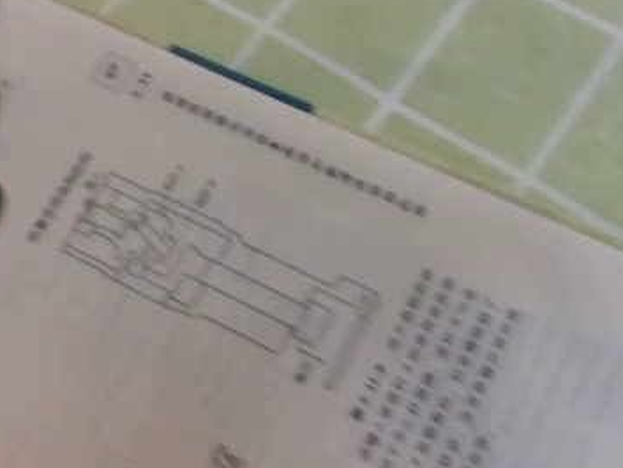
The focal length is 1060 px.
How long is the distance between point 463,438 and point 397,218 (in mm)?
59

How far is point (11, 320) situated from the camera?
0.853 ft

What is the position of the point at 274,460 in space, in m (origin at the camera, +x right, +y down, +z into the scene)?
(-0.008, 0.050, 0.237)

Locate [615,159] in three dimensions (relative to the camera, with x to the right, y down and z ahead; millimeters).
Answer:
(83, -20, 288)

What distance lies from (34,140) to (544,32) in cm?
14.7

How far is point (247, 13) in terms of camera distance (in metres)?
0.321

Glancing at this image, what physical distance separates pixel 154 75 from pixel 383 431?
0.391 feet

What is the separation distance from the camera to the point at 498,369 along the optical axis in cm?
24.5

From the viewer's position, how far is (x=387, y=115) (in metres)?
0.301

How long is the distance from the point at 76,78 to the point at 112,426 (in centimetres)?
10.1

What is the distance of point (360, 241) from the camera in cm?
26.5

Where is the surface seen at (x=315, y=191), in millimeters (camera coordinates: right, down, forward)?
(1, -11, 273)

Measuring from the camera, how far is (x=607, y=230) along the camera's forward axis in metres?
0.279

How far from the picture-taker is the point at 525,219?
26.8cm

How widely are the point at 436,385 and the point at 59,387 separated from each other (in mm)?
87

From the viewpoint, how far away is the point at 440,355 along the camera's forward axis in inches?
9.76

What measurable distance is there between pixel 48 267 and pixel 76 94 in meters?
0.052

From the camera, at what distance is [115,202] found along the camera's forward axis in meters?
0.275
